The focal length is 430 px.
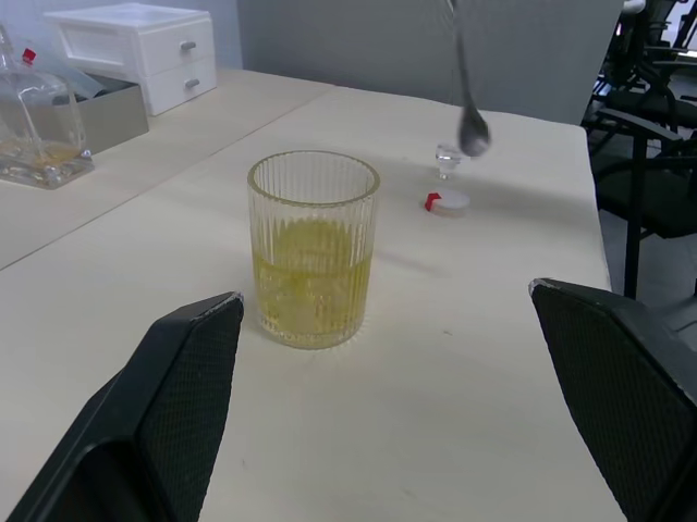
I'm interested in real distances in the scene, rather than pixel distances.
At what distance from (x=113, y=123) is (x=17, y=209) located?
0.147 meters

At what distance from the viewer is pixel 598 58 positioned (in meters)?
0.635

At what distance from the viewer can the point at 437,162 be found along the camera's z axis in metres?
0.479

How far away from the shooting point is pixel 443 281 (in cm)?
31.3

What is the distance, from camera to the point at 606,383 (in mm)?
74

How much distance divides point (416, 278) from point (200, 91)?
490 mm

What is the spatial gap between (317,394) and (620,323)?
179 mm

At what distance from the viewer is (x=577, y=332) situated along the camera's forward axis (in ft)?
0.272

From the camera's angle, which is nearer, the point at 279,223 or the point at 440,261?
the point at 279,223

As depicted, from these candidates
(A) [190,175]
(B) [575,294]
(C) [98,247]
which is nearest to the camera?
(B) [575,294]

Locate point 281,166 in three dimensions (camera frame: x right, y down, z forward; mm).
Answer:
(-39, -52, 247)

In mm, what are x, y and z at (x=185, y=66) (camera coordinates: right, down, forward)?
(-219, -254, 566)

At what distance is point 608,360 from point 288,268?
0.171 metres

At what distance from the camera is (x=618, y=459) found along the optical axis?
7.0cm

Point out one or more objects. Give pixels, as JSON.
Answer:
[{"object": "glass", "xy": [313, 248]}]

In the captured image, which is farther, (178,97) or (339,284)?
(178,97)

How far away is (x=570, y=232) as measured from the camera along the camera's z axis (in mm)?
382

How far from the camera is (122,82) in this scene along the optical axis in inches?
19.19
